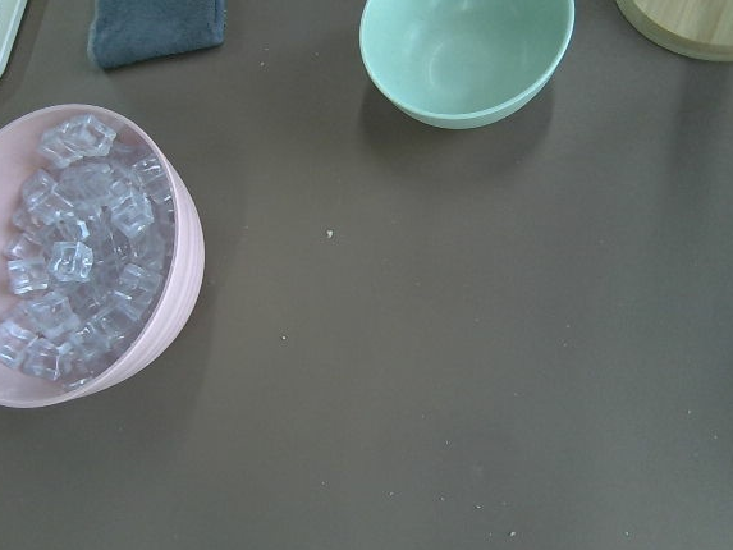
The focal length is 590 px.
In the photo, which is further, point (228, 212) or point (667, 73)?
point (228, 212)

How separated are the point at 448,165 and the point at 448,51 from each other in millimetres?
82

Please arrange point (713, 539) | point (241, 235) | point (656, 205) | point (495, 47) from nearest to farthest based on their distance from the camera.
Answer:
point (713, 539), point (656, 205), point (495, 47), point (241, 235)

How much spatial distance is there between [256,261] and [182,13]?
226 millimetres

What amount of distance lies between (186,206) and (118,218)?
0.050 m

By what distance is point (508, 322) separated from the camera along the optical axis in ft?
1.271

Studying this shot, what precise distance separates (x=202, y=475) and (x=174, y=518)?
36 millimetres

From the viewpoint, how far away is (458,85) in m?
0.417

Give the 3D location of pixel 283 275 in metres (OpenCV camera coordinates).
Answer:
(-0.061, 0.000, 0.432)

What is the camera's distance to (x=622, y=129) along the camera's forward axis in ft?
1.299

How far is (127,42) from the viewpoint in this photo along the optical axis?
1.628ft

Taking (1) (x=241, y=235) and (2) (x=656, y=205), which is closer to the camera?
(2) (x=656, y=205)

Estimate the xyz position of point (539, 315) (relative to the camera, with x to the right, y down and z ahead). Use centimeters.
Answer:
(11.1, 2.6, 38.4)

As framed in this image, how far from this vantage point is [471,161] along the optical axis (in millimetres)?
416

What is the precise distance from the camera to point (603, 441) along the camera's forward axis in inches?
14.17

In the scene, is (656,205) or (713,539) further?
(656,205)

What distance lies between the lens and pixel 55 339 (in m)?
0.404

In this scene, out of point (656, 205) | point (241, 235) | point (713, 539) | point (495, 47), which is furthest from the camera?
point (241, 235)

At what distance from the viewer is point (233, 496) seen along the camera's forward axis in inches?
16.01

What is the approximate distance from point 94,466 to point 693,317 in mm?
425

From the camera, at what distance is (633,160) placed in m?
0.390

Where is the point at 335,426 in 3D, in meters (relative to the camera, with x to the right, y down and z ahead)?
(-0.021, 0.103, 0.400)

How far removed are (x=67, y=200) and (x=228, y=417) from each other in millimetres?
192
